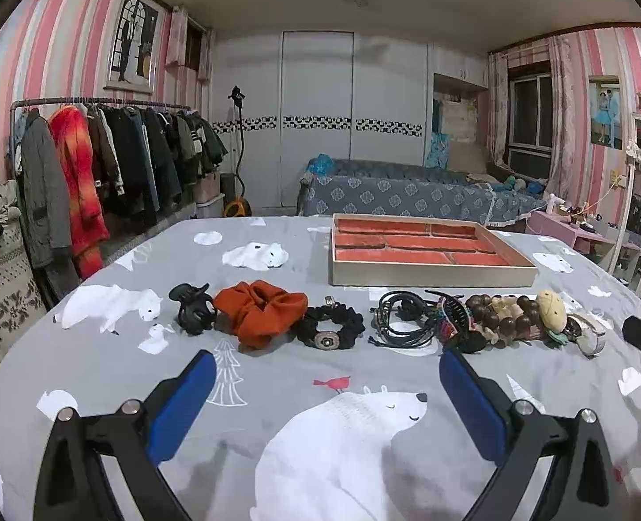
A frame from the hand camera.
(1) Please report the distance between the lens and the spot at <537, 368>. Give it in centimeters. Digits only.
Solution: 19.0
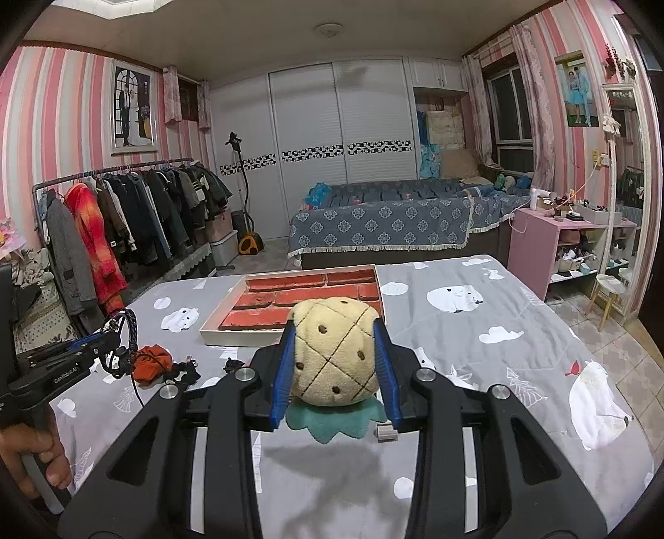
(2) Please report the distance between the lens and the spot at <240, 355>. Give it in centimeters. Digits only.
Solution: 39.3
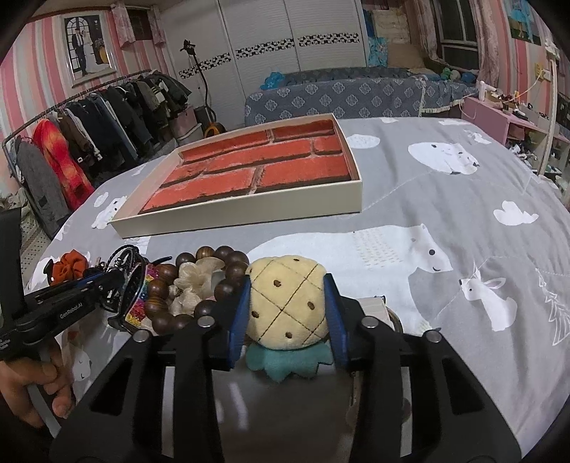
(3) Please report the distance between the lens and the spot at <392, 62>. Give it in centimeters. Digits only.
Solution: 230.3
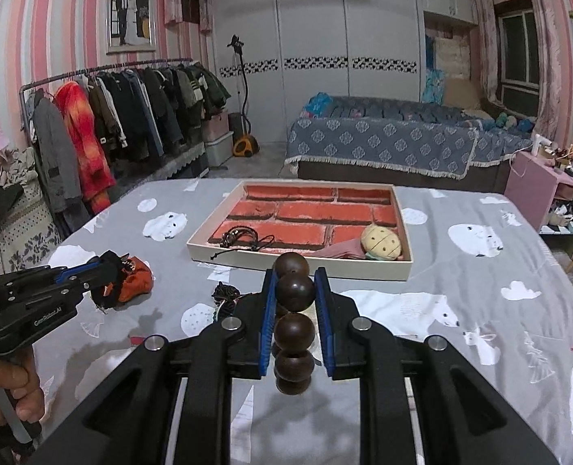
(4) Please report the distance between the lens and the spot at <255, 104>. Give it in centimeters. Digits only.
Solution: 328.6
